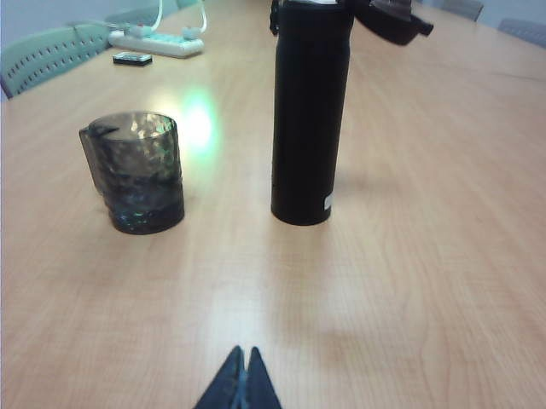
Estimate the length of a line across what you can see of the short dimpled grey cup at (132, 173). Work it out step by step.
Real span ≈ 11.8 cm
Opposite edges: (126, 112), (139, 233)
Apparent span = √((139 - 126)² + (233 - 112)²) = 122 px
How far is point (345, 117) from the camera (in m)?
0.677
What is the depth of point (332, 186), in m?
0.386
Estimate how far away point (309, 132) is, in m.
0.337
